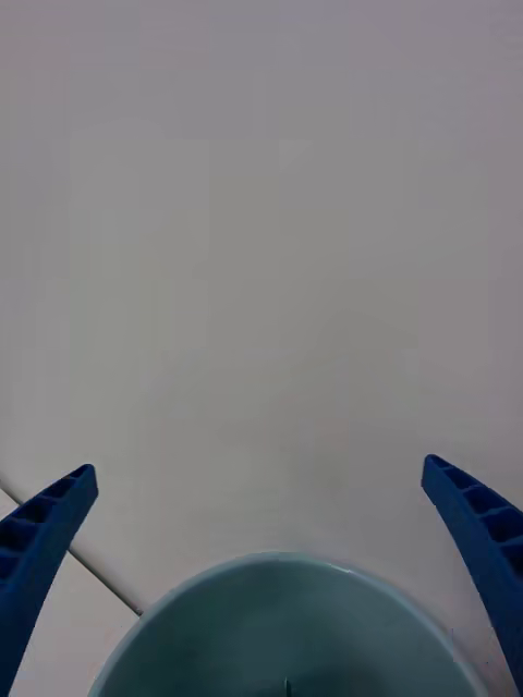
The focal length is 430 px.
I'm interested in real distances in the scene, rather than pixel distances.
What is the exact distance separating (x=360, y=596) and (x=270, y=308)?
0.16 meters

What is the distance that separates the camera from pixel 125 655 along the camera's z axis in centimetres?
19.8

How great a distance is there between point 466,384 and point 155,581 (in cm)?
37.5

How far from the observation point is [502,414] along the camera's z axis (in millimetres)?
164

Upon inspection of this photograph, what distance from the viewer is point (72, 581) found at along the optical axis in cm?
49.0

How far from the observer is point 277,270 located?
0.689 ft

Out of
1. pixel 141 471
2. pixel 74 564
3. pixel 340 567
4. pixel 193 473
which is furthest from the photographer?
pixel 74 564

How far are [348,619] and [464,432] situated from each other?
5.28 inches

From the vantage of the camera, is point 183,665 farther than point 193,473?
No

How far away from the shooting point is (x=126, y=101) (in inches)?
9.43

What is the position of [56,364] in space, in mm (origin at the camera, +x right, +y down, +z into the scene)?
(-193, 12, 410)

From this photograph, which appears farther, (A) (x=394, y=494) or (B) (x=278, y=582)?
(B) (x=278, y=582)

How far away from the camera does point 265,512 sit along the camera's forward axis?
277 mm

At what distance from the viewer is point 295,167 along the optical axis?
0.19m

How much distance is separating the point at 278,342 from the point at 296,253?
0.05m

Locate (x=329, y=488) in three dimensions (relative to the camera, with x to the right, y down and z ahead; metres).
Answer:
(0.040, 0.075, 0.234)

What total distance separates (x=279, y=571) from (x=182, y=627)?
6.0 centimetres

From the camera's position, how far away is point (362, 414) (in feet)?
0.67

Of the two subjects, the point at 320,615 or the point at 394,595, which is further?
the point at 320,615

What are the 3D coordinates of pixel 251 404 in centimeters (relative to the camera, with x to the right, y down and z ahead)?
(-0.4, 3.1, 25.2)

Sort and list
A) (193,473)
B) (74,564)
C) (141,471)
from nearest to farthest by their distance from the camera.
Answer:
1. (193,473)
2. (141,471)
3. (74,564)

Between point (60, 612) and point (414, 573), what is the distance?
1.349ft

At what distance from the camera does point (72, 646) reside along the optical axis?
419 millimetres
